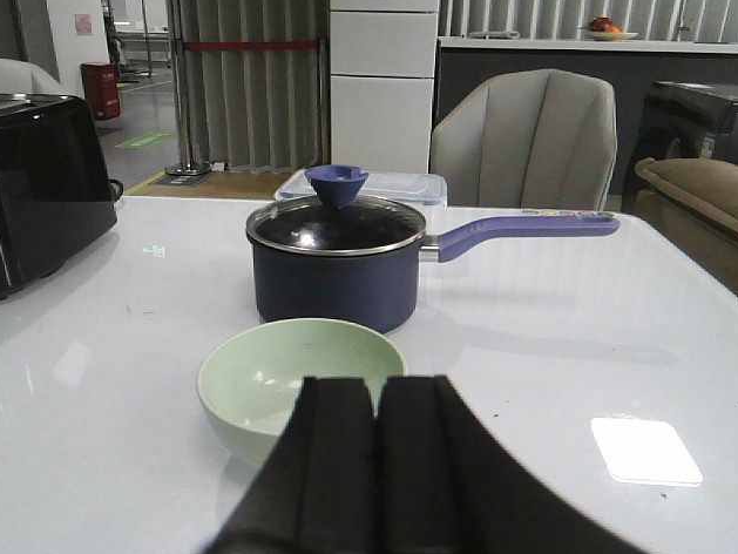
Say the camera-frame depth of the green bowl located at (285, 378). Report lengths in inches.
The camera is 17.7in from the green bowl located at (285, 378).
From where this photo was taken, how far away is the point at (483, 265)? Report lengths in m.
Its depth is about 0.704m.
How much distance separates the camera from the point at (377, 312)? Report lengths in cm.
Maybe 52.3cm.
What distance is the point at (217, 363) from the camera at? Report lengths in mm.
Roughly 405mm.
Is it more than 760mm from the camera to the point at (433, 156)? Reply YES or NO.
YES
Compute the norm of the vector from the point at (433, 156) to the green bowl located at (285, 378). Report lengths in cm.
~122.5cm
